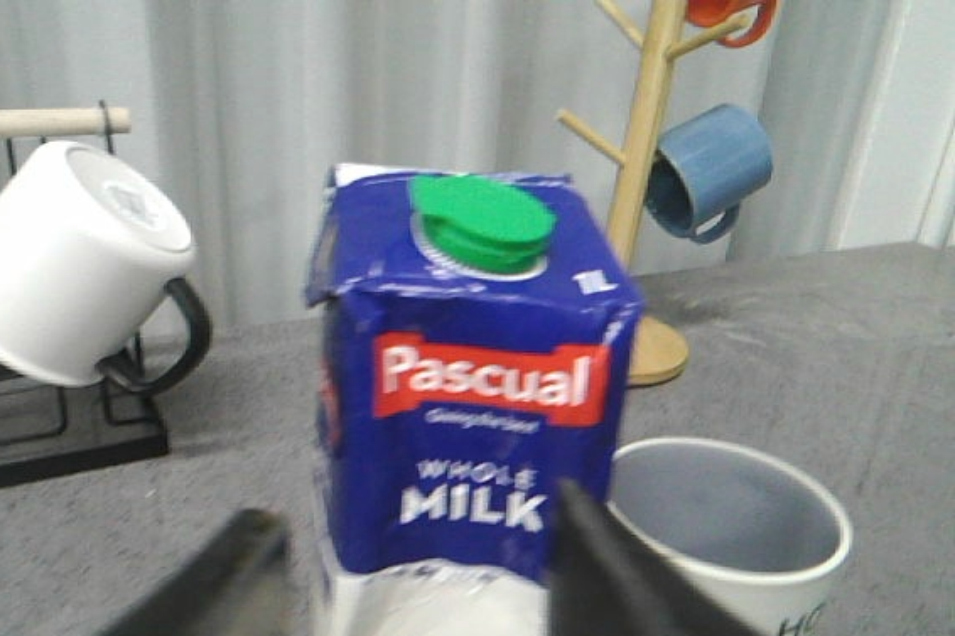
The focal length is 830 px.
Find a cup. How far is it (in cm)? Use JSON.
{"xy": [80, 248], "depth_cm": 37.1}
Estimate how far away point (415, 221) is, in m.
0.200
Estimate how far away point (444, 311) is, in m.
0.182
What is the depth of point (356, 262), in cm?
18.7
